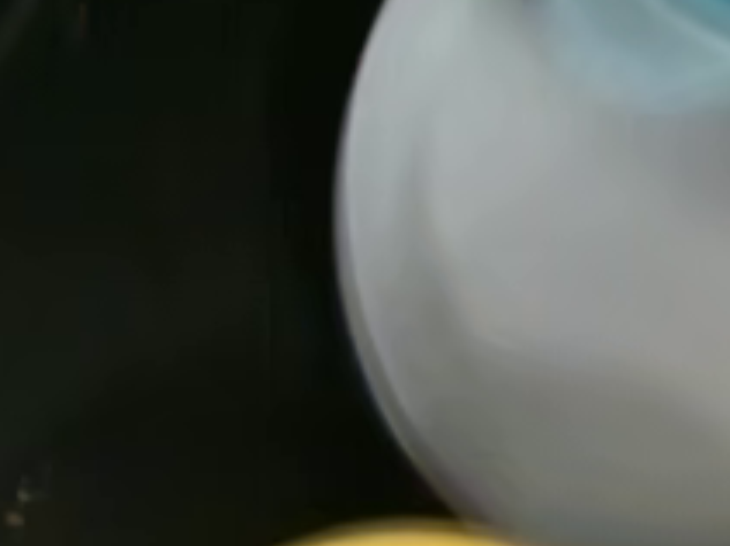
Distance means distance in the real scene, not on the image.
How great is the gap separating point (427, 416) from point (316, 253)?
45 mm

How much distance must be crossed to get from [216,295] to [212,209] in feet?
0.06

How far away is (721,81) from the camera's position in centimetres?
21.5

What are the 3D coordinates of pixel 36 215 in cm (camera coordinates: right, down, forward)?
(-7.0, -1.2, 25.7)

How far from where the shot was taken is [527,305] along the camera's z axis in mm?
255

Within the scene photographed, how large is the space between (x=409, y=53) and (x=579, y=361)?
79 millimetres

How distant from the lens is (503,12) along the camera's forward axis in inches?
10.06

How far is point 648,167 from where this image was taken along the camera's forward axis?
0.26 metres

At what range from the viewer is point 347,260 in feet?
0.80

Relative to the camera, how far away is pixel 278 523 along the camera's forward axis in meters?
0.25

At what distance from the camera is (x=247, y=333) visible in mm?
256

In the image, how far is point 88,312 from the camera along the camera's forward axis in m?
0.26

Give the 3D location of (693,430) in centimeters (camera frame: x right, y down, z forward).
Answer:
(7.7, 3.7, 25.4)

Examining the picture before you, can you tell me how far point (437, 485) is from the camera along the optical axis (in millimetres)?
240

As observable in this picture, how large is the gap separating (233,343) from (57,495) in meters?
0.05

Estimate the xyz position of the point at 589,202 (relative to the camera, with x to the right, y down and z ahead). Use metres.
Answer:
(0.053, -0.016, 0.257)

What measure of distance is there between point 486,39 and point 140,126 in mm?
79
